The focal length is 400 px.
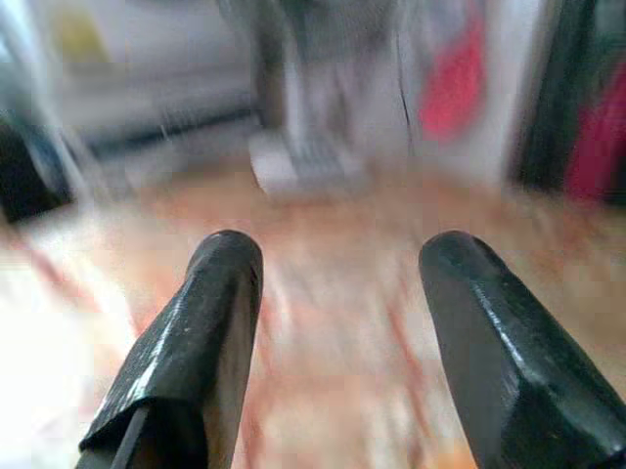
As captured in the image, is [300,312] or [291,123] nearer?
[300,312]

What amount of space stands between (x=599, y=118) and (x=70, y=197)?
48.01 inches

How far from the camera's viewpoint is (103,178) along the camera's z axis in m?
0.942

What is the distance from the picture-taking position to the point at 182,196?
0.809 metres

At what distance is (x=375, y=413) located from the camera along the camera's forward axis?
0.379 metres

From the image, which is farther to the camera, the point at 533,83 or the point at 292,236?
the point at 533,83

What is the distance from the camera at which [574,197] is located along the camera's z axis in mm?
834

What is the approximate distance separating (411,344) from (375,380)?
70 mm

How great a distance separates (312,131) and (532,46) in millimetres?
502

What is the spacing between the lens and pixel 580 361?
61mm

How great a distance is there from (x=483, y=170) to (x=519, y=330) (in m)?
0.994

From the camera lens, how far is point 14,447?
0.346 meters

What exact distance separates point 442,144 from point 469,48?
0.230 m

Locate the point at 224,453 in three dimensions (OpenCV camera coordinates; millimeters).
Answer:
(-17, 39, 69)

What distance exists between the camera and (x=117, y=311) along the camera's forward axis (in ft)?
1.639

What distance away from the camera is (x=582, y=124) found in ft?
2.886

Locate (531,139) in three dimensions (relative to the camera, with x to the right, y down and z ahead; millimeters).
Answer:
(516, -236, 951)

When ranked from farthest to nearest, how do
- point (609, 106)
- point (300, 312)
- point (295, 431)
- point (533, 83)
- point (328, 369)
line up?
point (533, 83), point (609, 106), point (300, 312), point (328, 369), point (295, 431)

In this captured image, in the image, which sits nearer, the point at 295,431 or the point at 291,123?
the point at 295,431

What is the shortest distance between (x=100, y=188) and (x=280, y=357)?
740 mm

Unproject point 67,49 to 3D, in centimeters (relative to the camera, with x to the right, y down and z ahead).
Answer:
(-52.3, -39.1, 81.2)

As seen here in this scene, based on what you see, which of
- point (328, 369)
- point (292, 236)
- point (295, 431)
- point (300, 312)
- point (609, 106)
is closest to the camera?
point (295, 431)

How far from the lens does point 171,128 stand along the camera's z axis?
103.7 cm
